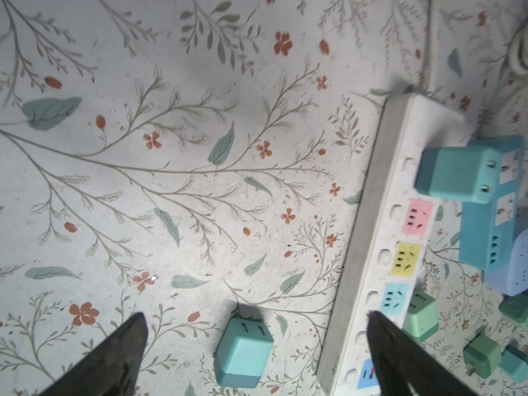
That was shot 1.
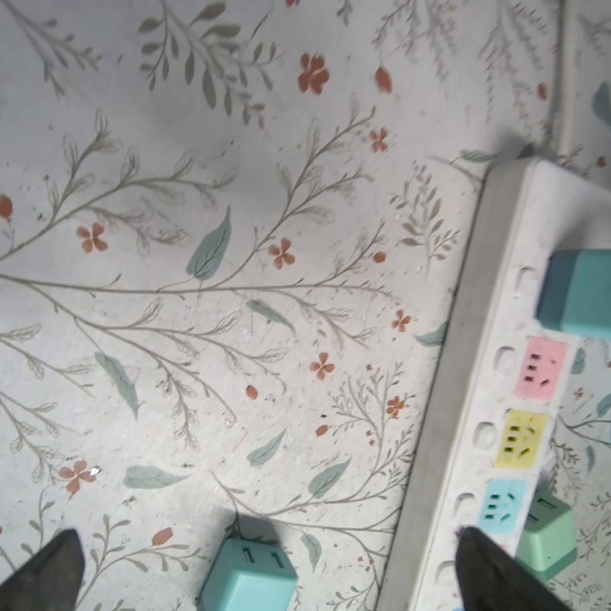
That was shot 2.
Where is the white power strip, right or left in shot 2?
right

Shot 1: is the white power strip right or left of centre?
right

